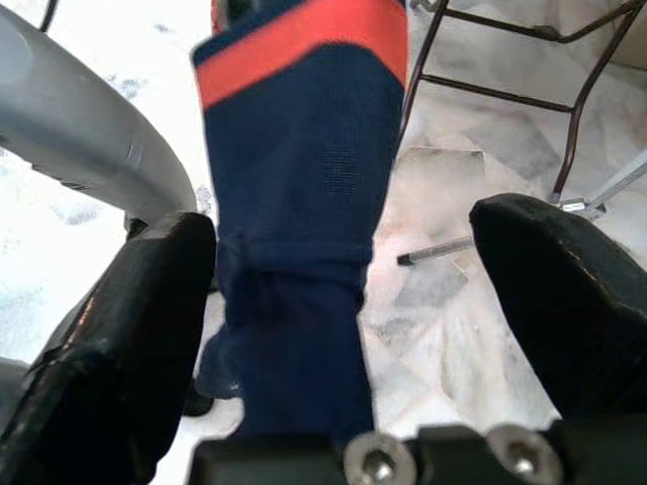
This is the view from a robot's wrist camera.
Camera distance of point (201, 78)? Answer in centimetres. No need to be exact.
14 centimetres
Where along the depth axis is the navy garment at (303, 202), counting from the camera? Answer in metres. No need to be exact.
0.11 metres
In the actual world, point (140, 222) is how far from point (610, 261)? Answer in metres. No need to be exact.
0.51 metres
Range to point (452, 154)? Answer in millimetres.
1034 millimetres
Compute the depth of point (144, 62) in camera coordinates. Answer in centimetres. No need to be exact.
102 centimetres
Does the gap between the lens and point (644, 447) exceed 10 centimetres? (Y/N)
N
